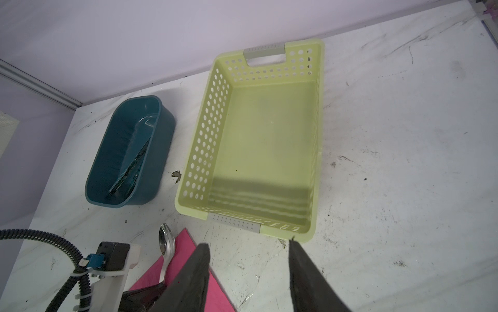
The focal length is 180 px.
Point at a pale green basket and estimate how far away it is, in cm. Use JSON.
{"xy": [249, 183], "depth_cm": 33.2}
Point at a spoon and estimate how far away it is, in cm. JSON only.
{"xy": [166, 238], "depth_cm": 32.9}
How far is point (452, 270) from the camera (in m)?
0.21
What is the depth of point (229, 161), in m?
0.36
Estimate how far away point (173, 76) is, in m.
0.55
